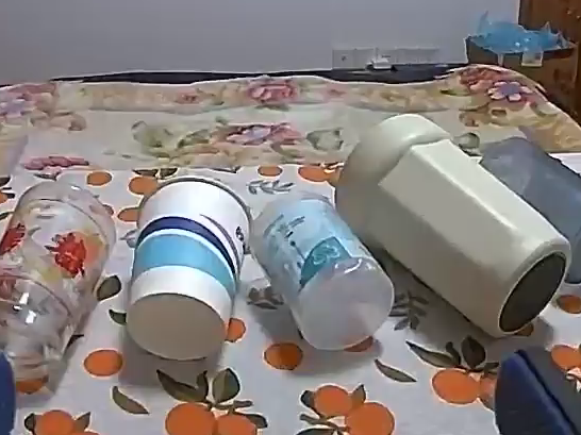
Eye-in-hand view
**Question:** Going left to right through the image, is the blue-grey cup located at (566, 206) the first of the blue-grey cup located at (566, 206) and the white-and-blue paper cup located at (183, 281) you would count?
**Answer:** no

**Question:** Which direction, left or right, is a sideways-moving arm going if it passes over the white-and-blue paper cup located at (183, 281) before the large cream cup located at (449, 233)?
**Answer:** right

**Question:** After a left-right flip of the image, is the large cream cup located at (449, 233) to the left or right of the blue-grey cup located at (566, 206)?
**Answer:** right

